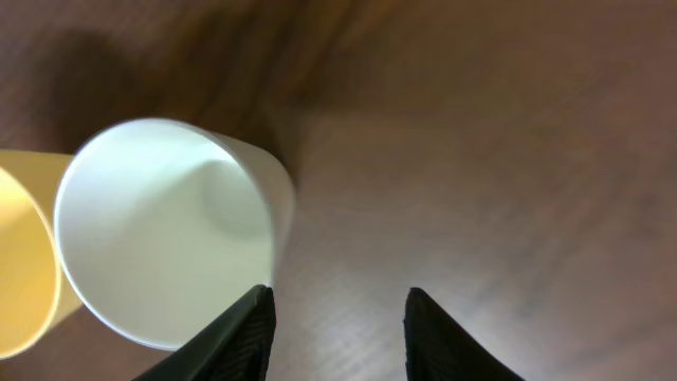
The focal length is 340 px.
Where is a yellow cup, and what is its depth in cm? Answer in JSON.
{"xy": [38, 297], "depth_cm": 15.3}
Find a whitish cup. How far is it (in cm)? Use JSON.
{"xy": [175, 206], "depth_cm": 17.5}
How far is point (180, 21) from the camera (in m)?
0.184
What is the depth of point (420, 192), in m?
0.187
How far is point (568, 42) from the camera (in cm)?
17.0
